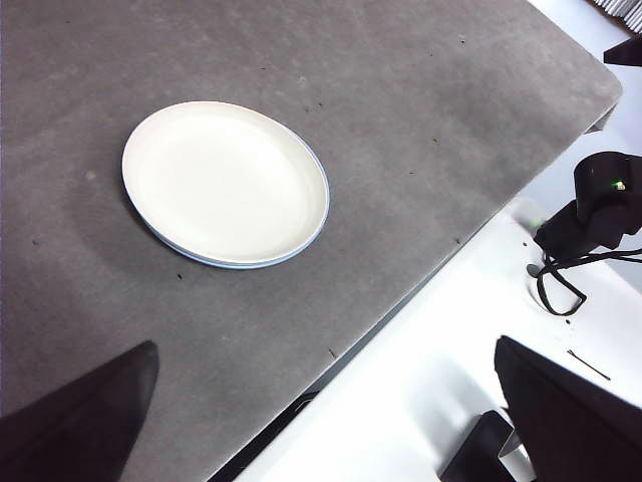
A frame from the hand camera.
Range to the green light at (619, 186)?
Approx. 468 millimeters.
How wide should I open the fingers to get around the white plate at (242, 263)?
Approx. 214 millimeters.
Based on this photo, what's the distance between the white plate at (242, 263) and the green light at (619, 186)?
Approx. 389 millimeters.
